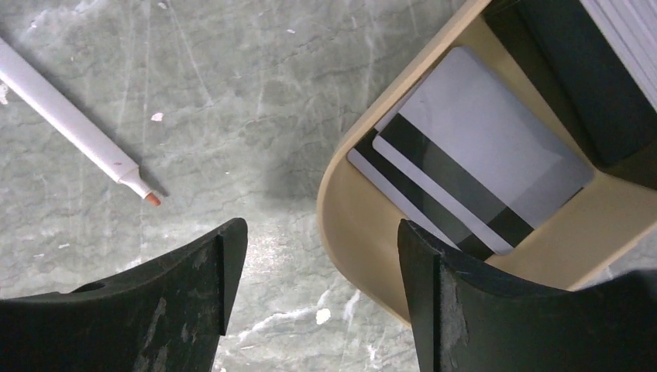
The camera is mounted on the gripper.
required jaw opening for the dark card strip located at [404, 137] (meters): 0.013
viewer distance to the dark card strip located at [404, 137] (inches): 5.9
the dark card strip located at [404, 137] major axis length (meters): 0.086
